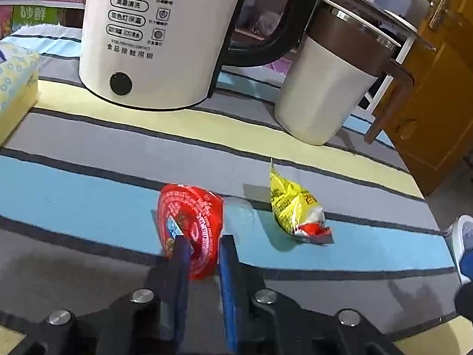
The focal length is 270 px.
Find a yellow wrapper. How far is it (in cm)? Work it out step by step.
Pixel: (299, 213)
Edge pixels: (281, 228), (309, 192)
Apparent size = sqrt((309 - 281)^2 + (228 - 192)^2) = 46 px
Physical size: about 2.7 cm
Depth = focal length * physical size / apparent size = 270 * 2.7 / 46 = 15.8 cm
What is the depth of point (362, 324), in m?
0.06
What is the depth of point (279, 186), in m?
0.16
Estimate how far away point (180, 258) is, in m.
0.10
